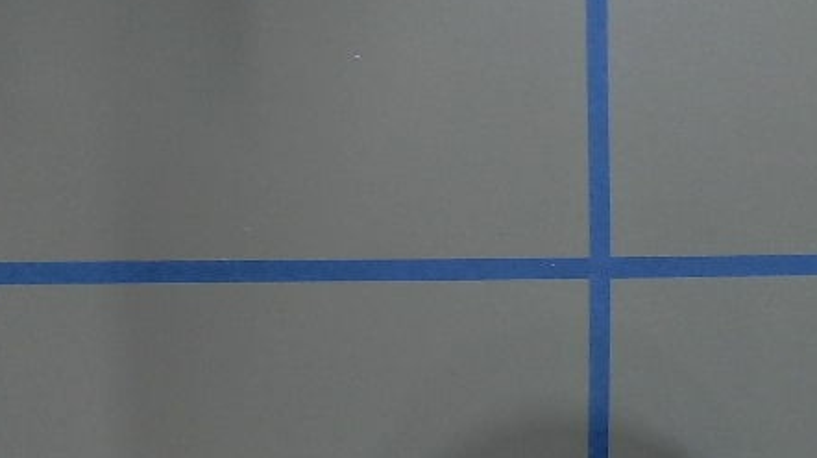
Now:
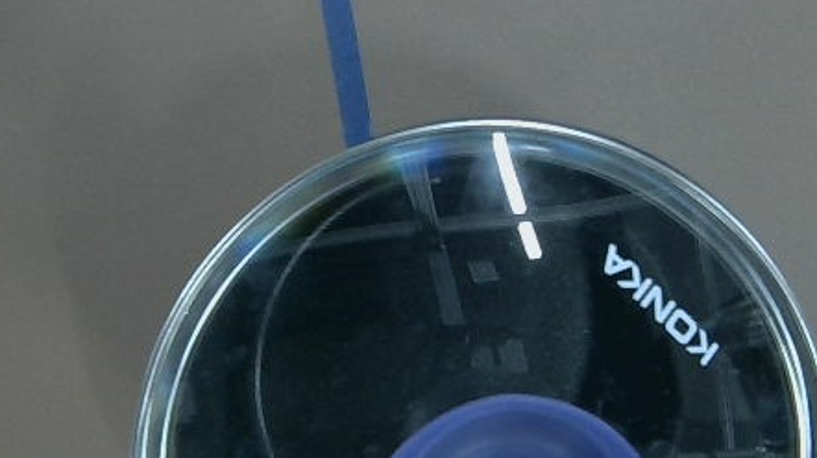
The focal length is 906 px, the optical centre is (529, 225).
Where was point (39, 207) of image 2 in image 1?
out of view
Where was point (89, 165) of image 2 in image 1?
out of view
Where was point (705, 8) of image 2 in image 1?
out of view
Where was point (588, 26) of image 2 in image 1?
[771, 437]
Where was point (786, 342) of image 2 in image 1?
out of view
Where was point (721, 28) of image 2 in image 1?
out of view
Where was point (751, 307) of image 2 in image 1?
out of view
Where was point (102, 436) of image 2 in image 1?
out of view
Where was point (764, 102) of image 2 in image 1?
out of view
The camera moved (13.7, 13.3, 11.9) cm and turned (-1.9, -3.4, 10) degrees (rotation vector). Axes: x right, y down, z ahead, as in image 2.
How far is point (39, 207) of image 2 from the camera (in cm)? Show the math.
Match in image 1: out of view, so can't triangulate
Estimated depth ≈ 30.7 cm
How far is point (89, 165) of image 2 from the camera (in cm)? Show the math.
Match in image 1: out of view, so can't triangulate
Estimated depth ≈ 30.7 cm
